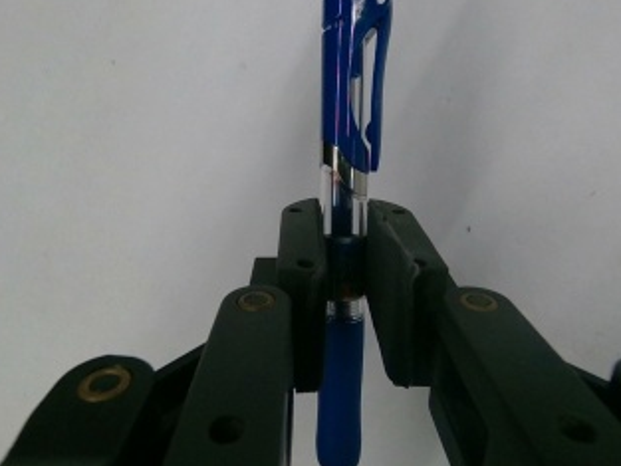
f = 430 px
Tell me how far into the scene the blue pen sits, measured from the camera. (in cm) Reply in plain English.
The picture puts the blue pen at a depth of 9.0 cm.
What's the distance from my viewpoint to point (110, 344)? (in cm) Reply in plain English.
Along the camera's viewing axis, point (110, 344) is 20.1 cm out.
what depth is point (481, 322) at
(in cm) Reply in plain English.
Point (481, 322) is at a depth of 7.0 cm.
